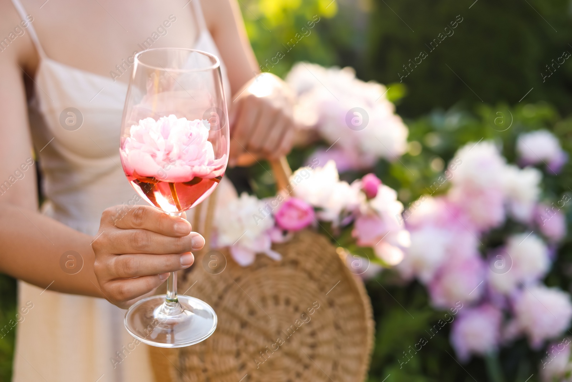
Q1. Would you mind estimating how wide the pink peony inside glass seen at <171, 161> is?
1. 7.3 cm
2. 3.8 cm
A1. 1

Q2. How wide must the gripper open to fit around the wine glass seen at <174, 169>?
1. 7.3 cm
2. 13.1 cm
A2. 1

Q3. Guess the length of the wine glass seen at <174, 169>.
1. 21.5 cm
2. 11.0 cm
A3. 1

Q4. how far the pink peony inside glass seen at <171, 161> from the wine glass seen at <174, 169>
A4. 0.7 cm.

